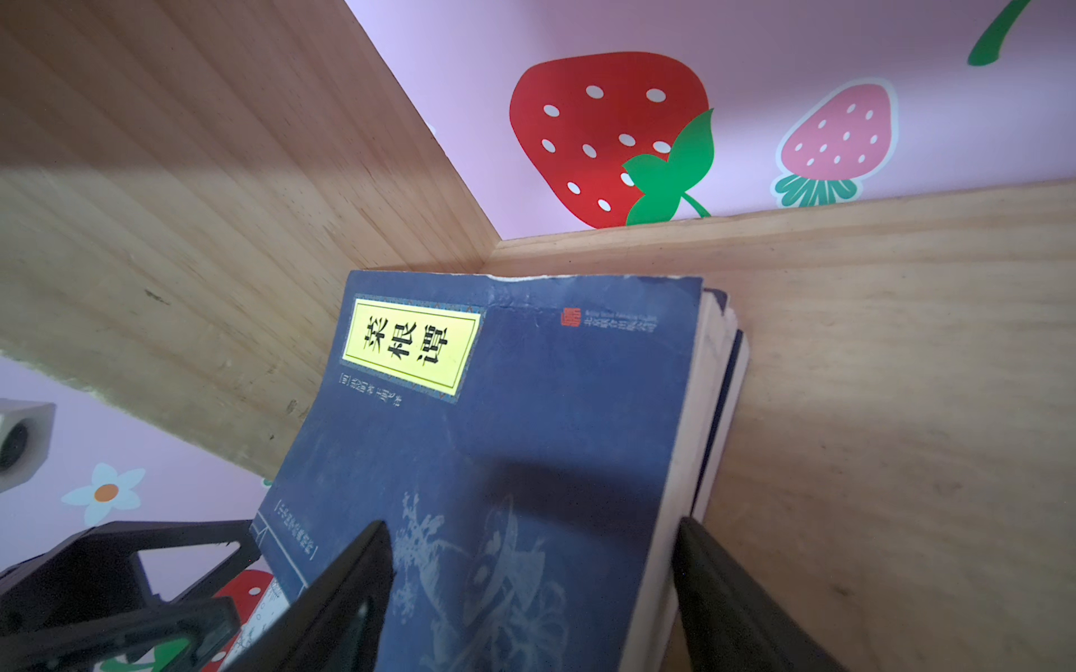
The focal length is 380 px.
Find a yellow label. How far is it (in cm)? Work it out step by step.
Location: (409, 341)
Edge pixels: (401, 378), (419, 306)
Size in the image = √((419 − 401)² + (378 − 306)²) = 74 px
Actual size ≈ 3.0 cm
Depth = focal length × actual size / size in the image = 380 × 3.0 / 74 = 15.4 cm
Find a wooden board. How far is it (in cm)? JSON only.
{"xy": [894, 500], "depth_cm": 9.4}
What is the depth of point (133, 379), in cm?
15.5
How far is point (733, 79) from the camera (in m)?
0.272
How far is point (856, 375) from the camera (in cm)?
11.5
